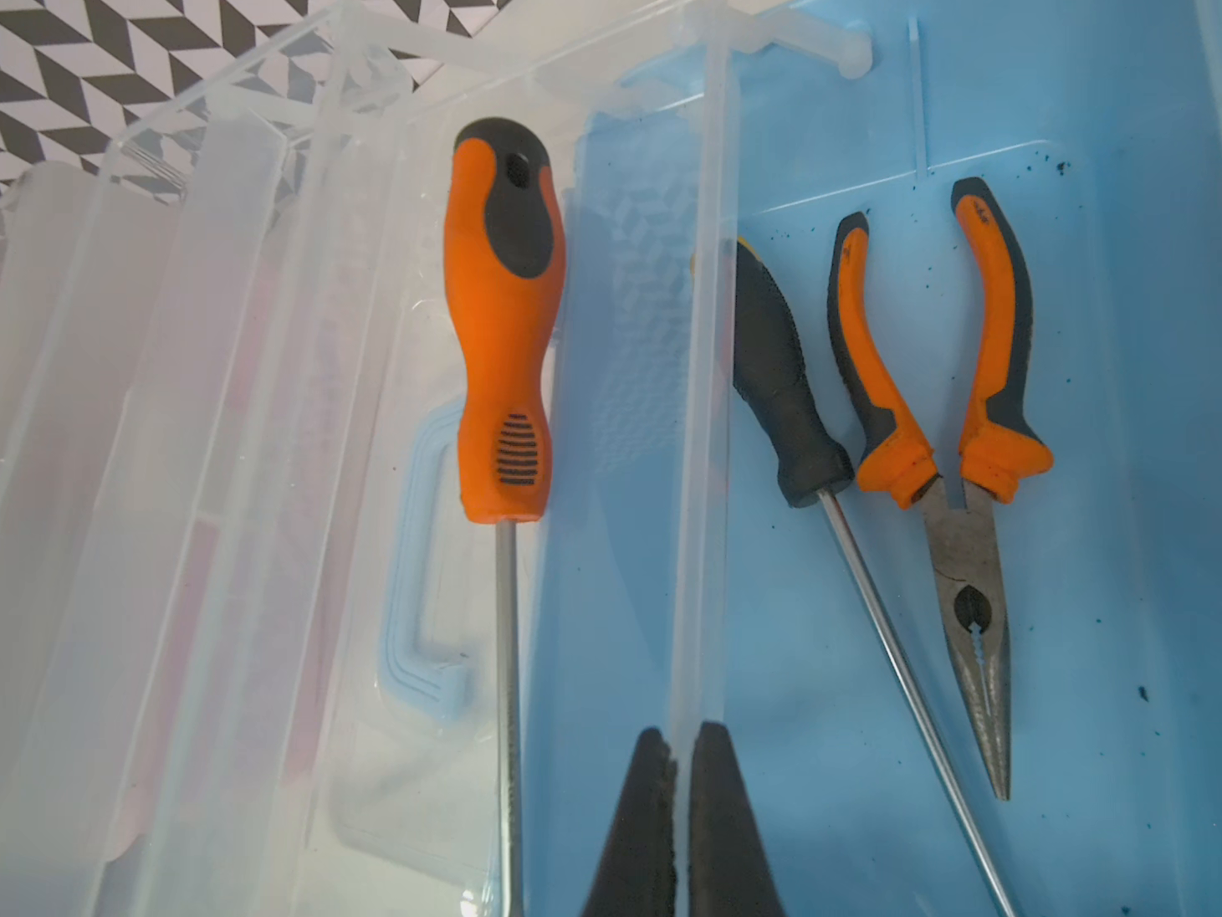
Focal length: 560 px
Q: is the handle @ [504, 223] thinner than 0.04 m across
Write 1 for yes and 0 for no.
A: 1
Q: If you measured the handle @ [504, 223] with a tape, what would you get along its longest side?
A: 95 mm
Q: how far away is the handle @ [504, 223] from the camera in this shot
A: 137 mm
